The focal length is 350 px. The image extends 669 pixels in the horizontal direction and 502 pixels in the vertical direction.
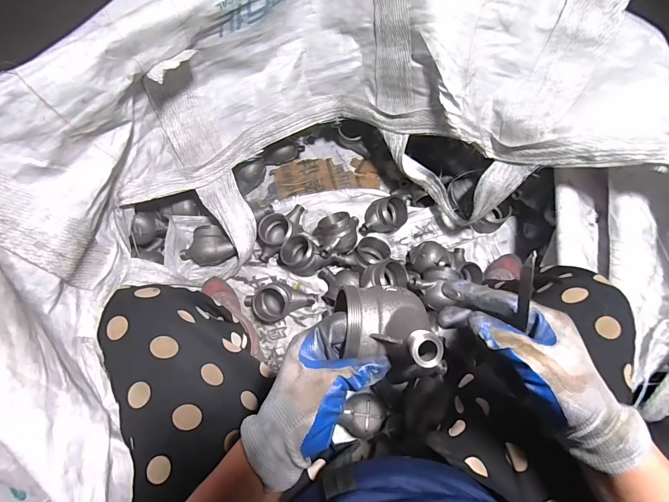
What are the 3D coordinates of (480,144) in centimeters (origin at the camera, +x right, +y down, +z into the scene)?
(29.9, -21.7, 71.7)

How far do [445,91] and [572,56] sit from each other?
22.9 cm

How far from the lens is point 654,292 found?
65.5 centimetres

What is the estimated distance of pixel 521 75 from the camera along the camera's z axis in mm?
679

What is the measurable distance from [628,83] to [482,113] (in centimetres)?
23.3

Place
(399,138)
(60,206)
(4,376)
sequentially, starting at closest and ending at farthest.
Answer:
(4,376), (60,206), (399,138)

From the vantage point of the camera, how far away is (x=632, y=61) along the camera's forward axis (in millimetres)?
605

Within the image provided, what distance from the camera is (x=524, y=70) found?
0.679 m

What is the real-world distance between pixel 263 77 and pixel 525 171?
1.954ft

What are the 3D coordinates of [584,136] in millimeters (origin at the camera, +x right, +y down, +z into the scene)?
(434, -199, 611)

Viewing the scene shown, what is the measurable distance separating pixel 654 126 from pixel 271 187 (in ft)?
2.631

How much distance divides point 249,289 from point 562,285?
645 millimetres

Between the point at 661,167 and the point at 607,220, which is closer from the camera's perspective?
the point at 661,167

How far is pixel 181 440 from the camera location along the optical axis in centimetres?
35.0

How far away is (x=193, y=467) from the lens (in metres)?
0.347

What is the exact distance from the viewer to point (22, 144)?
55.5 centimetres

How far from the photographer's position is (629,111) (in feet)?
1.934

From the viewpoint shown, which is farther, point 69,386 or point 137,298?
point 69,386

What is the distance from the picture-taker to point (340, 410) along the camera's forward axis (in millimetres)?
272

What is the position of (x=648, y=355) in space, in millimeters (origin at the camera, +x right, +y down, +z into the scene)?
(569, 189, 636)

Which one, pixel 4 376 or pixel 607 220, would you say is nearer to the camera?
pixel 4 376

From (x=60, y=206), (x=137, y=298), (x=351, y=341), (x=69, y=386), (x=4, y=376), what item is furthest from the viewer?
(x=60, y=206)

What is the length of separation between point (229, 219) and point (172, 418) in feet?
1.730
